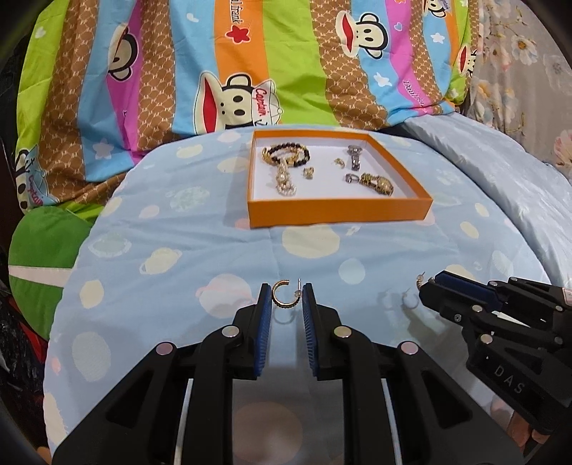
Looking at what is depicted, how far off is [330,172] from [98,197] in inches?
20.93

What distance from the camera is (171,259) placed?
188mm

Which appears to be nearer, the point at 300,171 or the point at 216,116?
the point at 300,171

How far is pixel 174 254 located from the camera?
193mm

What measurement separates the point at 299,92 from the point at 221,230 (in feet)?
1.500

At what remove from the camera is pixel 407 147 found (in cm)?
40.5

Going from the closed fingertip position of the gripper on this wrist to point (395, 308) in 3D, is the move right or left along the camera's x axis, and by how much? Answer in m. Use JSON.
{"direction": "right", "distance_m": 0.089}

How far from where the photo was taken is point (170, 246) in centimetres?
19.9

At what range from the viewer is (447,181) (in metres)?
0.310

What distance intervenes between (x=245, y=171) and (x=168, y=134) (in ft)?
0.988

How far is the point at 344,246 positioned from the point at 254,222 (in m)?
0.090

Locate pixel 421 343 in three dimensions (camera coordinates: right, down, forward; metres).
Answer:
(0.106, 0.087, 0.131)

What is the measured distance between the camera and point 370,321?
150 mm

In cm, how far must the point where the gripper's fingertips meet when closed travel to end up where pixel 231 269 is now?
7.0

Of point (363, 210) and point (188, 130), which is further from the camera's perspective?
point (188, 130)

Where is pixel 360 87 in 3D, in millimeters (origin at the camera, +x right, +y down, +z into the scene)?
(212, -408, 497)

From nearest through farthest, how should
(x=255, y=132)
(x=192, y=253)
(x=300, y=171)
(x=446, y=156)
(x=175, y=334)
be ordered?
(x=175, y=334) → (x=192, y=253) → (x=300, y=171) → (x=255, y=132) → (x=446, y=156)

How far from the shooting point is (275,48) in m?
0.427

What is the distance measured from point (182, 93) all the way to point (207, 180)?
1.105 ft

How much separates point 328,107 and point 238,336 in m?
0.576

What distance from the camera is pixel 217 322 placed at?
149 mm

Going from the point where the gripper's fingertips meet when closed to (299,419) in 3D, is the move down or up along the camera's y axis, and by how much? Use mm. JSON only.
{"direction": "down", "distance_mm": 82}

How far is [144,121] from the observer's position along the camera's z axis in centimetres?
42.1

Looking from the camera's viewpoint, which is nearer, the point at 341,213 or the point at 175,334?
the point at 175,334

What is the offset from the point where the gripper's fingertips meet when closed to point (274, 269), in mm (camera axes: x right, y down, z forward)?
(-9, -4, 54)

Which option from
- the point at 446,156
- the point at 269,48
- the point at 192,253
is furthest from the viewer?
the point at 269,48

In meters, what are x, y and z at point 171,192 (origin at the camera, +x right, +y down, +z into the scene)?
(-0.153, -0.053, 0.263)
